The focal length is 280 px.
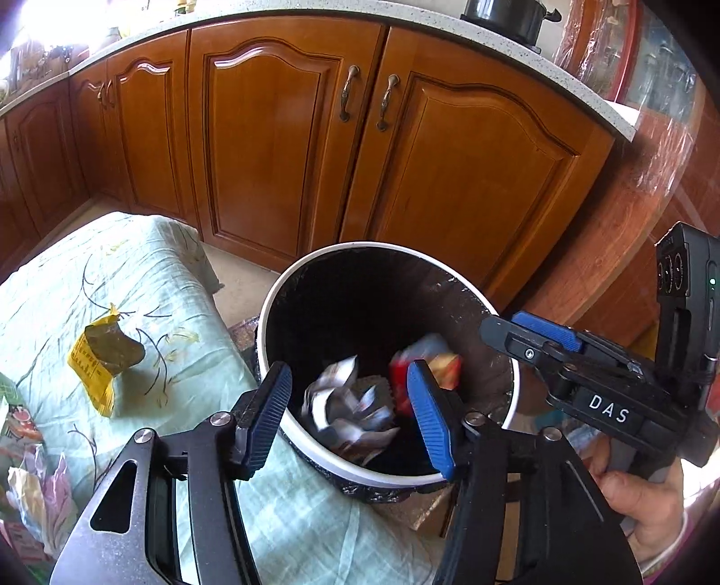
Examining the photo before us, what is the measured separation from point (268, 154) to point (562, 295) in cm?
72.9

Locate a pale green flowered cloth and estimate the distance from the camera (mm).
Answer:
(149, 279), 204 mm

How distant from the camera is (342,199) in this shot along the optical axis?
0.573 meters

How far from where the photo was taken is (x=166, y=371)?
0.531 feet

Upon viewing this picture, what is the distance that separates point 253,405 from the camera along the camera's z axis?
0.082 metres

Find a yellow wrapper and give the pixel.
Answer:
[101,355]

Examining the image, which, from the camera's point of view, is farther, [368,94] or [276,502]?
[368,94]

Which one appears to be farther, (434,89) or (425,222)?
(425,222)

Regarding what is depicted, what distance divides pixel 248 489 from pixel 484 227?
0.569 meters

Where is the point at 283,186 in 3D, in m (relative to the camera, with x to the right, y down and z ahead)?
(-0.144, -0.252, 0.593)

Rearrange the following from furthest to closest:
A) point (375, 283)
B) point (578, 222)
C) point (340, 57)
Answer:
point (578, 222) → point (340, 57) → point (375, 283)

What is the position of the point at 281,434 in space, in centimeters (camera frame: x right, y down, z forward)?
(-4.0, 8.6, 15.5)

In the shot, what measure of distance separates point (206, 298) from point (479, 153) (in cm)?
48.0

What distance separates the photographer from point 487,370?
8.71 inches

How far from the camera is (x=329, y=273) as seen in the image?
9.48 inches

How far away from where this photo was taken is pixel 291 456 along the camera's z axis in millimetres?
146

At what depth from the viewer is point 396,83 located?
36.3 cm

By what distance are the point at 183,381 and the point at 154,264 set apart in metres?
0.125

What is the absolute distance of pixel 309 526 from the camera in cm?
11.9
